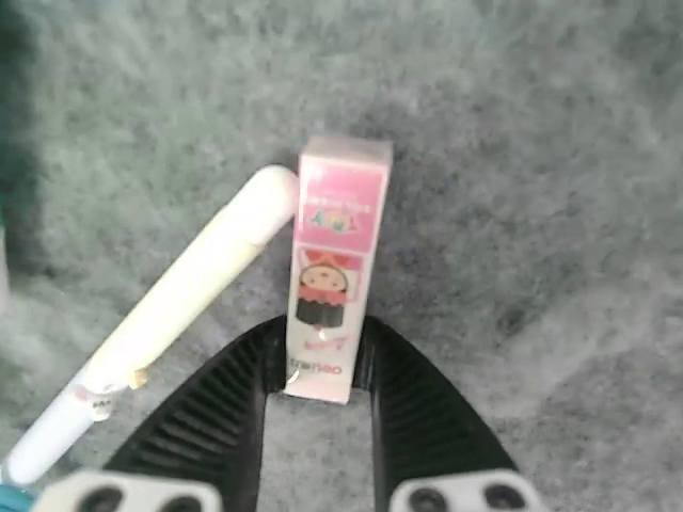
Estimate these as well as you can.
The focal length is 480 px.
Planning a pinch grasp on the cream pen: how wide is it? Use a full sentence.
The cream pen is approximately 1.2 cm in width.
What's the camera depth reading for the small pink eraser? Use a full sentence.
The camera sees the small pink eraser at a depth of 9.5 cm.
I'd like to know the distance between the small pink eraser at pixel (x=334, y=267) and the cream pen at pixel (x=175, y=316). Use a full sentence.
The straight-line distance between the small pink eraser and the cream pen is 4.1 cm.
